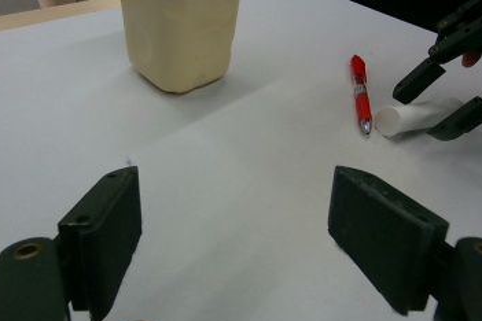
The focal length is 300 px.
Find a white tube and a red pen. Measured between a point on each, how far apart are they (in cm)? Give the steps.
White tube: pixel (398, 120), depth ≈ 25.9 cm
Red pen: pixel (357, 65), depth ≈ 34.6 cm
Gap across the image ≈ 7.8 cm
Depth gap = 34.6 - 25.9 = 8.7 cm
Total distance = √(gap across the image² + depth gap²) = √(7.8² + 8.7²) = 11.7 cm
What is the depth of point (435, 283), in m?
0.068
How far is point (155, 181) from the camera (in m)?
0.217
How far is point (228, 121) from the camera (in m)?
0.272
